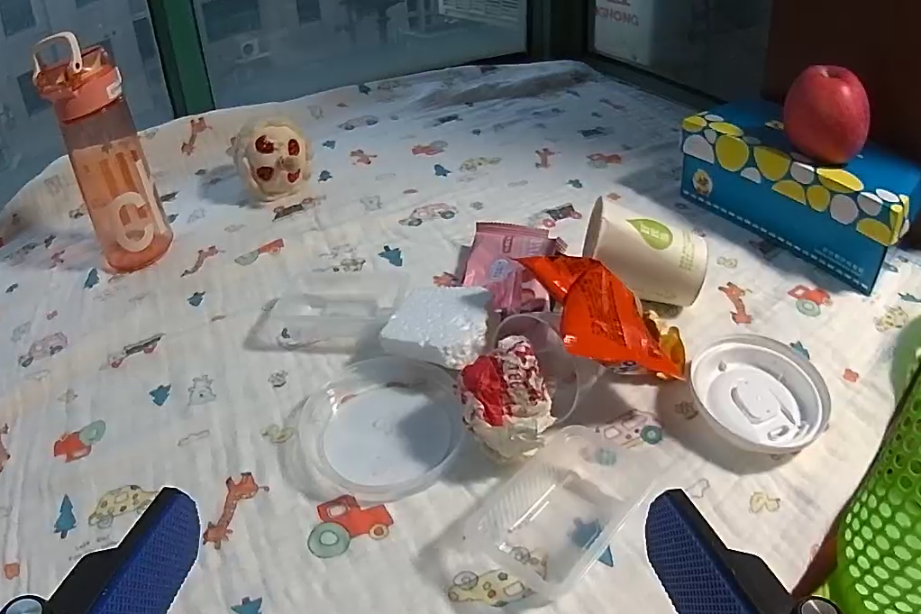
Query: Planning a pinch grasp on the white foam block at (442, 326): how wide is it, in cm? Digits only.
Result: 7
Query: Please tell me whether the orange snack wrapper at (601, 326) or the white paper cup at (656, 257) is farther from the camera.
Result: white paper cup
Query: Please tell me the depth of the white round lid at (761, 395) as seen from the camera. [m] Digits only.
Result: 0.30
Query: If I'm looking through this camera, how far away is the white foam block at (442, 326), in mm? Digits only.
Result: 335
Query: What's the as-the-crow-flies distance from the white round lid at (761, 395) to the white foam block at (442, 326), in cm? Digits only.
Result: 21
